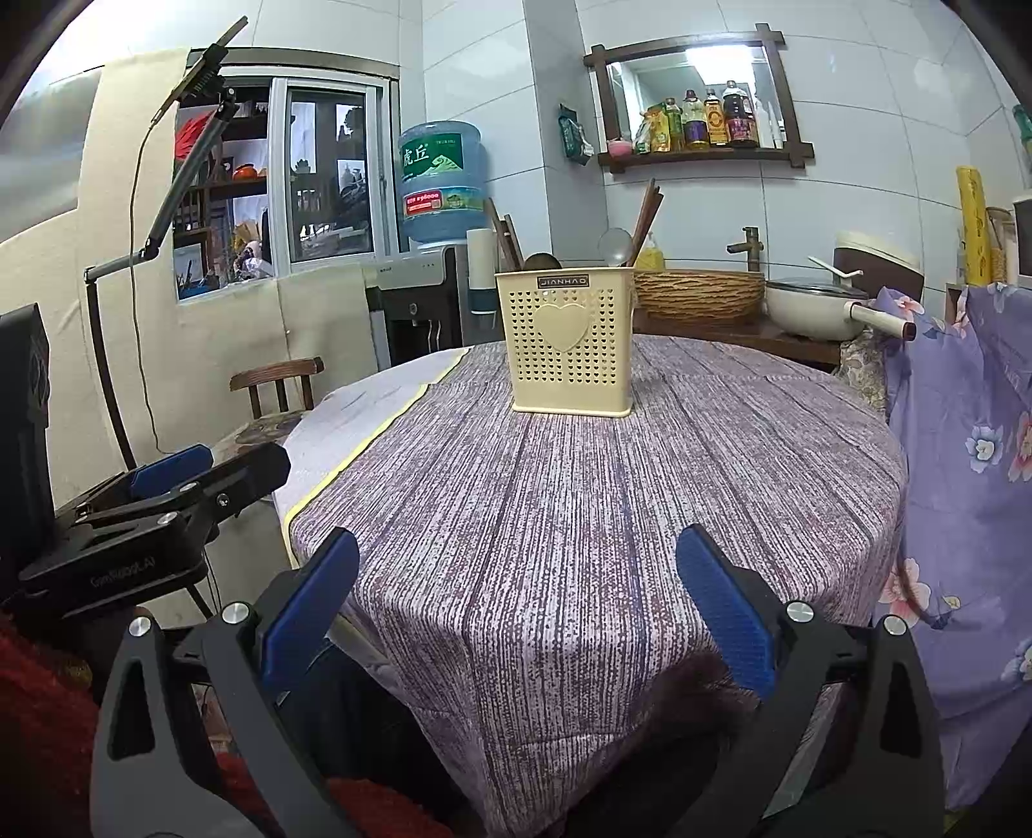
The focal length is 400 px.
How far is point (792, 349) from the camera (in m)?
0.723
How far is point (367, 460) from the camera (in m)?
0.359
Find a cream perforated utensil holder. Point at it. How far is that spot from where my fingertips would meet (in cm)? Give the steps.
Where the fingertips would meet: at (520, 525), depth ≈ 12.9 cm
Cream perforated utensil holder: at (567, 321), depth ≈ 38.9 cm
Ahead = object depth − fingertip depth = 38.9 − 12.9 = 26.0 cm
Right of the fingertips ≈ 4.9 cm
Down from the fingertips ≈ -13.2 cm
Total distance = √(ahead² + right² + down²) = √(26.0² + 4.9² + (-13.2)²) = 29.6 cm
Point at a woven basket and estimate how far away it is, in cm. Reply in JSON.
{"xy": [678, 295], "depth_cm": 89.3}
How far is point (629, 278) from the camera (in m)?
0.361
